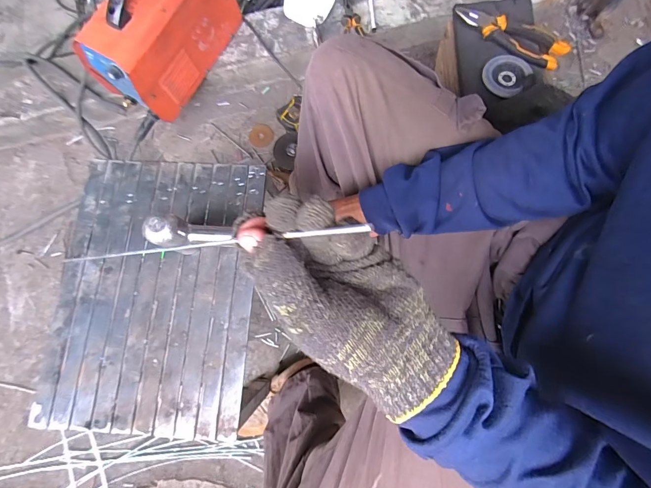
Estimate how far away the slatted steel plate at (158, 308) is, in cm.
46.5
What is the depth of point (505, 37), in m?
0.594
